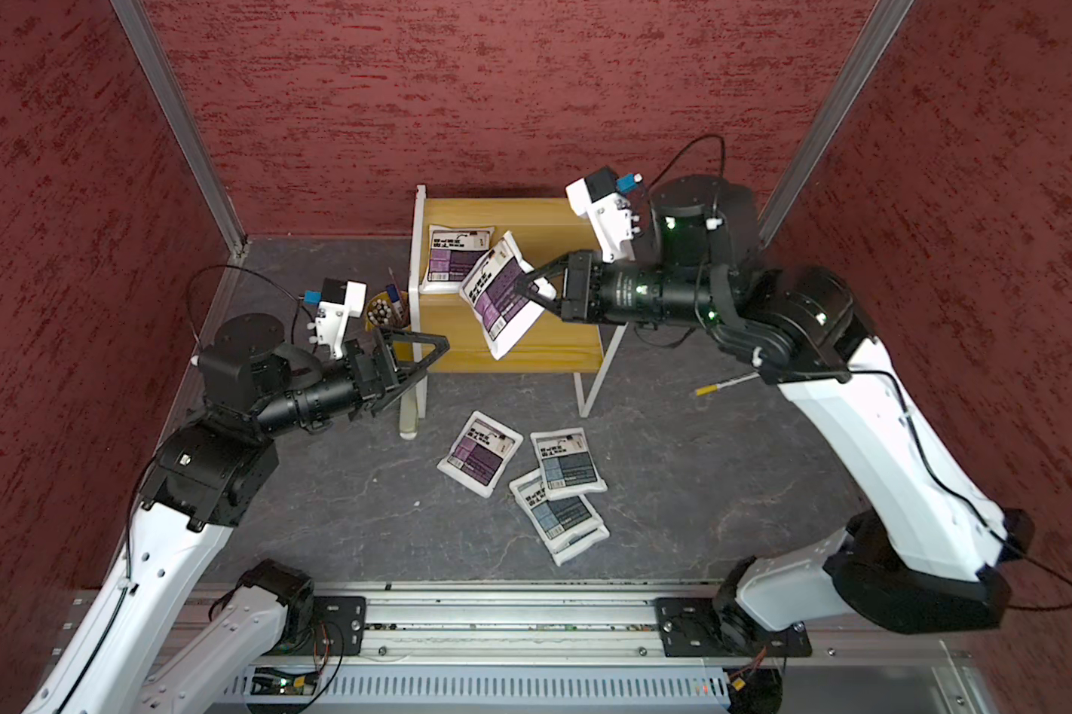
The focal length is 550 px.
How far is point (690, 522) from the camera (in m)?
0.853
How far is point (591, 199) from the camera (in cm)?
51.5
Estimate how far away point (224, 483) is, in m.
0.440
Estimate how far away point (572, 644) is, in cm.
74.3
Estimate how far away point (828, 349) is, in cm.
37.4
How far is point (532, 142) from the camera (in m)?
1.071
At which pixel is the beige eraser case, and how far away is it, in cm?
(408, 404), 92.8 cm
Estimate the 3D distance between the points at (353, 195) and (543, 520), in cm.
75.0
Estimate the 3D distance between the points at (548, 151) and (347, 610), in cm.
86.2
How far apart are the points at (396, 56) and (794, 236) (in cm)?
87.4
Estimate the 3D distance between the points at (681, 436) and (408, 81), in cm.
78.7
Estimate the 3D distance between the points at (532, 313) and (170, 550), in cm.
36.6
